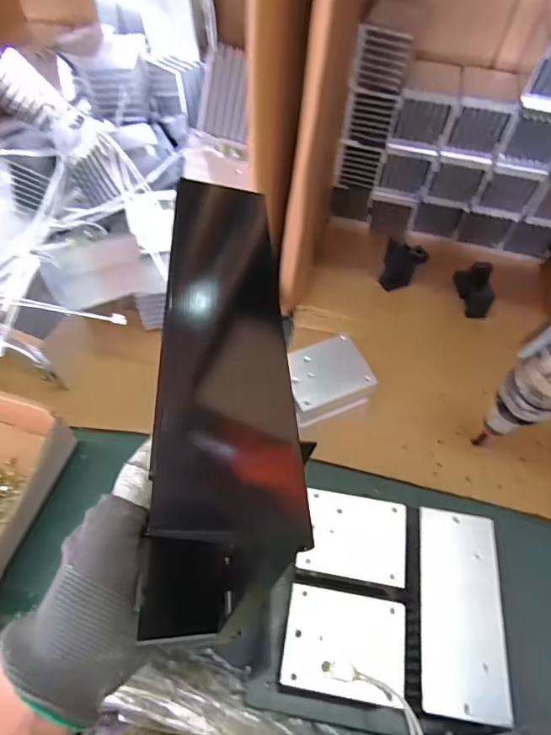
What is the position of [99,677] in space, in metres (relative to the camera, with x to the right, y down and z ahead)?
(-0.082, 0.145, 0.220)

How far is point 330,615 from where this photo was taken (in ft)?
0.963

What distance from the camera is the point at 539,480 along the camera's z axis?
1.333ft

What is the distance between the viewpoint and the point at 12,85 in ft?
1.402

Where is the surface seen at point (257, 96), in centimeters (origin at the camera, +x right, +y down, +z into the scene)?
(-1.3, -18.9, 32.8)

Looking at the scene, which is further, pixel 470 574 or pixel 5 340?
pixel 5 340

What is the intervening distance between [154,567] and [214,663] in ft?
0.489

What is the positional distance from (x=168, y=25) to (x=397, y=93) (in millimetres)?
226

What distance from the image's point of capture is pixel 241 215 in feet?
1.309

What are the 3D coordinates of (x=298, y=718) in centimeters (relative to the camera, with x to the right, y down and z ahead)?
(1.5, 23.2, 31.1)

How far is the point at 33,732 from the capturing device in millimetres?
209

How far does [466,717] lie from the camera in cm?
26.5

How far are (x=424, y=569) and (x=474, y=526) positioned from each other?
0.050 meters

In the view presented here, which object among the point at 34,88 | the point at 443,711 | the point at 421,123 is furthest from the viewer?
the point at 421,123

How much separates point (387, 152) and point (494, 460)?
33.9 centimetres

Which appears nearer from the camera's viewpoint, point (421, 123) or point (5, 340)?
point (5, 340)

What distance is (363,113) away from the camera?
1.594 ft

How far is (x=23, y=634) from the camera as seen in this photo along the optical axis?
0.688 ft

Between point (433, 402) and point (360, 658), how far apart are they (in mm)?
240

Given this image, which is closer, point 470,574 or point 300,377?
point 470,574

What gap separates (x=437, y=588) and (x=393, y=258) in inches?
13.00

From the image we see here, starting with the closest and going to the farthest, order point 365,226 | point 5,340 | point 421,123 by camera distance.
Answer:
point 5,340
point 421,123
point 365,226

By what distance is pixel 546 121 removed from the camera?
18.09 inches
